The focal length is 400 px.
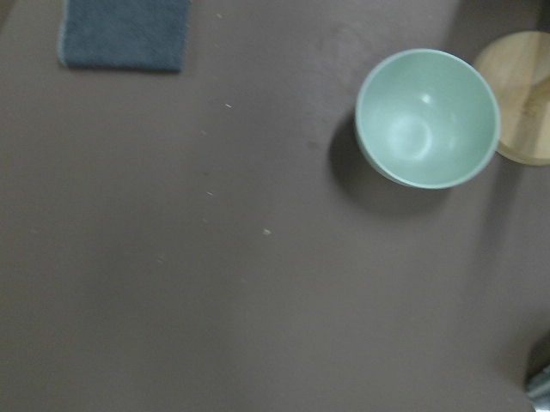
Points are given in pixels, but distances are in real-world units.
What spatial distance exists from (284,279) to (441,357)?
173 mm

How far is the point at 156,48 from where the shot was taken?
0.405 m

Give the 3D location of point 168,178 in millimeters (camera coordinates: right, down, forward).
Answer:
(-107, -26, 397)

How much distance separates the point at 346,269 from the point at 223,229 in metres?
0.129

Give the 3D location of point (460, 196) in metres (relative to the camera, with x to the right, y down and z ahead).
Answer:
(0.192, -0.008, 0.414)

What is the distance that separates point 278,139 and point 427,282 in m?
0.210

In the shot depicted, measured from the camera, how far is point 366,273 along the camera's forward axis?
39.7cm

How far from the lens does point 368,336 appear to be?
0.389 m

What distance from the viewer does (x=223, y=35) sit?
42.1cm

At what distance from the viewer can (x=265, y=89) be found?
416 mm

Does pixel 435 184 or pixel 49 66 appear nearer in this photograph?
pixel 435 184

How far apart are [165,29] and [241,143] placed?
0.462 feet

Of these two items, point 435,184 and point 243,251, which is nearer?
point 435,184

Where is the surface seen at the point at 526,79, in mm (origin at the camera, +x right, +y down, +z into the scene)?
(268, -134, 423)

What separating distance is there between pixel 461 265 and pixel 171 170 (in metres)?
0.309

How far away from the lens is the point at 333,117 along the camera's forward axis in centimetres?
41.6

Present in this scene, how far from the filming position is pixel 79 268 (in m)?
0.380

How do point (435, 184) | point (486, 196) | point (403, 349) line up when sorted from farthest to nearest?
point (486, 196)
point (403, 349)
point (435, 184)

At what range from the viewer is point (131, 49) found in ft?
1.322

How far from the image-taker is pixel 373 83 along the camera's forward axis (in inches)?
14.50

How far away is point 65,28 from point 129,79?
0.078 m

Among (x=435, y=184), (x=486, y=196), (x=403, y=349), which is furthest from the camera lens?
(x=486, y=196)
